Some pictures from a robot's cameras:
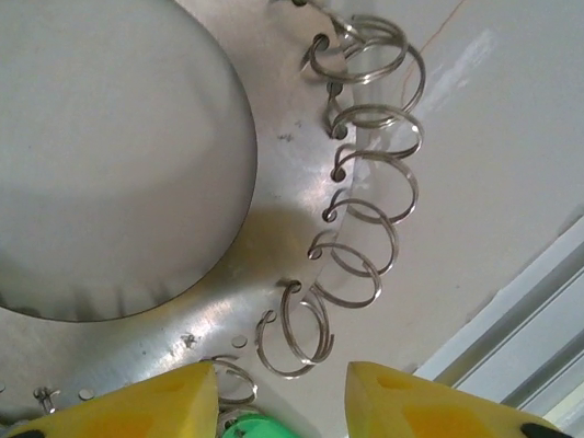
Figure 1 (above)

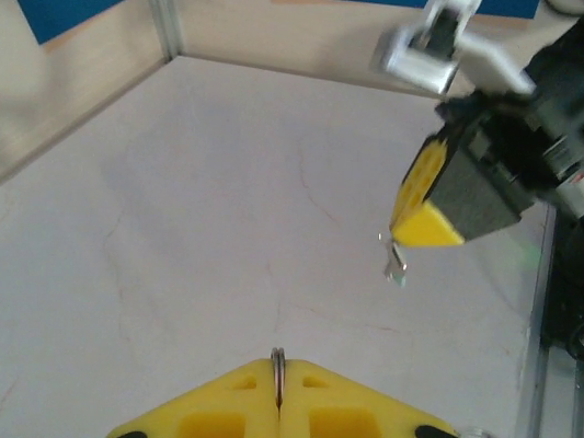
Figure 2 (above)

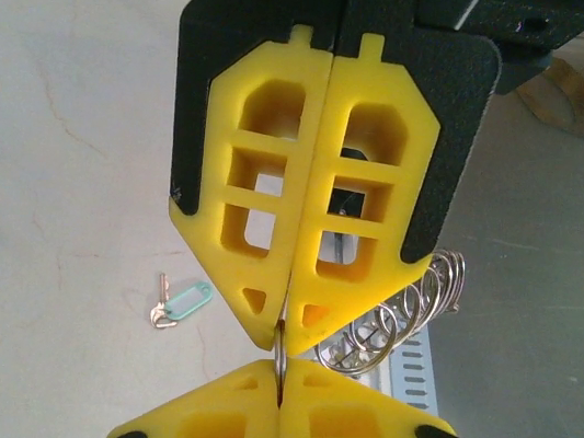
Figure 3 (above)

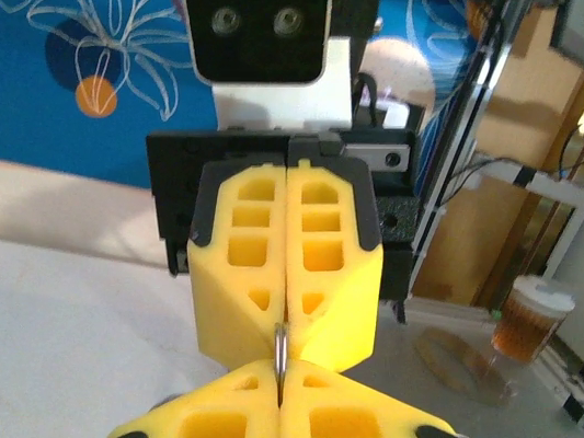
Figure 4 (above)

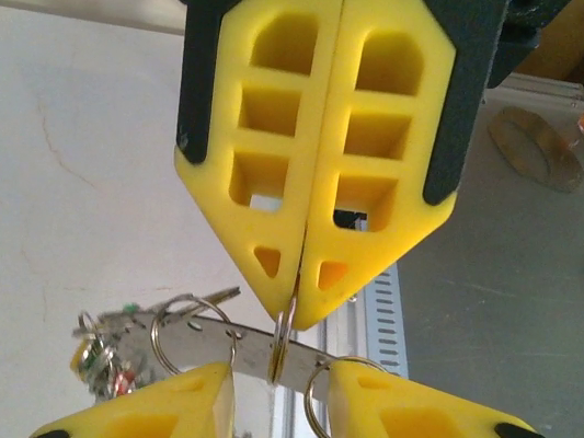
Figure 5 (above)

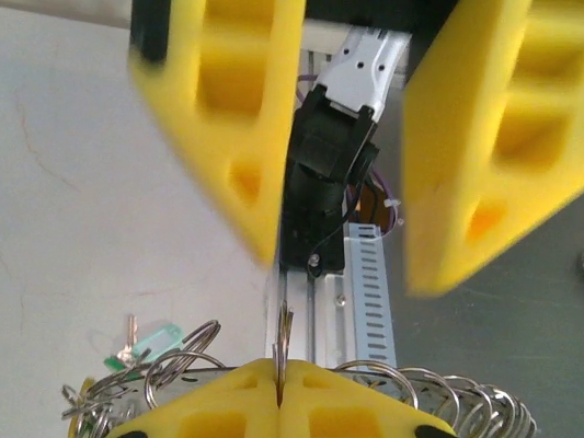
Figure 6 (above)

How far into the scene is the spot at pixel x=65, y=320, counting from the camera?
37.9 cm
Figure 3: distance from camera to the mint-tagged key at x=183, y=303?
39.3 cm
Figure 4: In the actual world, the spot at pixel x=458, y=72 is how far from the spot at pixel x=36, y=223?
72.8 cm
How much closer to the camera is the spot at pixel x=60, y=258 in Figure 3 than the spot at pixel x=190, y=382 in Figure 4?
11.5 cm
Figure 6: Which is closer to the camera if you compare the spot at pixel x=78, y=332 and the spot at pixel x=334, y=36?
The spot at pixel x=78, y=332
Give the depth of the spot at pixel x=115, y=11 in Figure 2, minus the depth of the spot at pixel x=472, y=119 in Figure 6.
70.0 cm
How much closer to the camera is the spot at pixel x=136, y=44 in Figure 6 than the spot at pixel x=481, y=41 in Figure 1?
5.0 cm
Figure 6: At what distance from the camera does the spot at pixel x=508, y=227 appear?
7.1 cm
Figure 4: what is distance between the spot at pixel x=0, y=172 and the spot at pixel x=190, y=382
47.1 cm
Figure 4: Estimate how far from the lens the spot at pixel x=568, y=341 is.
235.8 cm
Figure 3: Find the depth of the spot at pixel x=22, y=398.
33.6 cm
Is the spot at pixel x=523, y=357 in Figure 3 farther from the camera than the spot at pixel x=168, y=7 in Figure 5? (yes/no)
No
